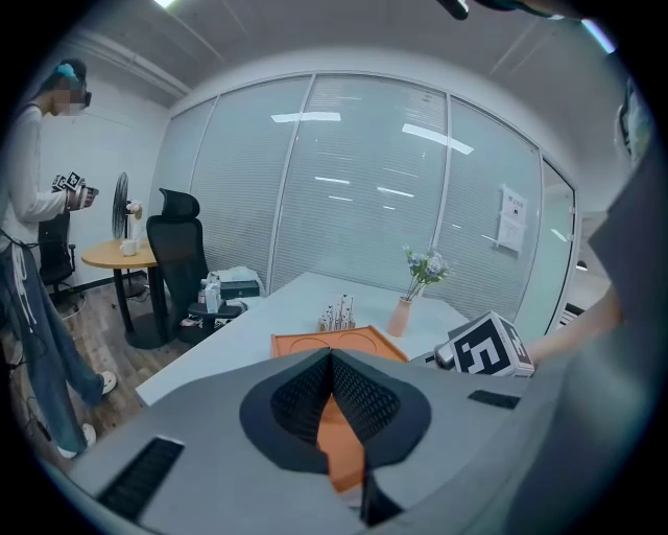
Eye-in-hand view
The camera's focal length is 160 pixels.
What's the depth to the spot at (x=446, y=259)?
Options: 604 mm | 1520 mm | 958 mm | 2410 mm
958 mm
Checking: how far is the spot at (x=295, y=274) from my camera right now?
Options: 607 mm | 1133 mm
1133 mm
How far is the spot at (x=295, y=274) away from the spot at (x=253, y=148)?
Options: 8320 mm | 1102 mm | 2161 mm | 4241 mm
1102 mm
How far off is the spot at (x=466, y=300) from whoever took this picture?
Options: 972 mm | 2026 mm
972 mm
The spot at (x=332, y=263) — depth?
Options: 481 mm | 321 mm | 1078 mm | 720 mm
1078 mm
What is the distance between the camera and the spot at (x=253, y=148)?
Options: 2124 mm | 1029 mm
1029 mm
